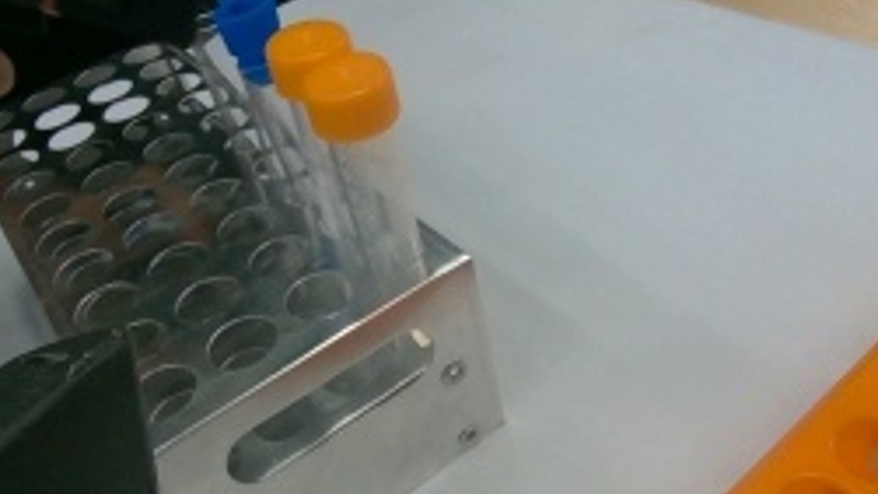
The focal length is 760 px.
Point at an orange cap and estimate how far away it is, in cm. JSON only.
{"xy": [351, 99], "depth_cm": 16.4}
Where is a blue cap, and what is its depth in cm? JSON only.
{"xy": [246, 19], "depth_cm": 20.0}
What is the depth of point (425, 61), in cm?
44.8
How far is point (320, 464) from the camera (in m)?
0.213
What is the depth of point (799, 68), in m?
0.375
